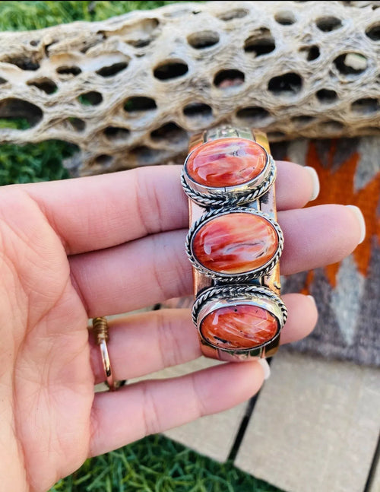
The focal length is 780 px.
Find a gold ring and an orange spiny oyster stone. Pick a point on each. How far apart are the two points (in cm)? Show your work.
Gold ring: pixel (103, 347), depth ~ 20.7 cm
Orange spiny oyster stone: pixel (235, 243), depth ~ 18.6 cm
Difference in the image plane ~ 4.4 cm
Depth difference = 20.7 - 18.6 = 2.1 cm
Total distance = sqrt(difference in the image plane**2 + depth difference**2) = sqrt(4.4**2 + 2.1**2) = 4.9 cm
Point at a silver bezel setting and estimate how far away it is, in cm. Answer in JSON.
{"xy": [231, 275], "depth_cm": 18.8}
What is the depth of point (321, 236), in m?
0.193
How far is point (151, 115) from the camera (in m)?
0.225
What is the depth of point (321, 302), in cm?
23.4
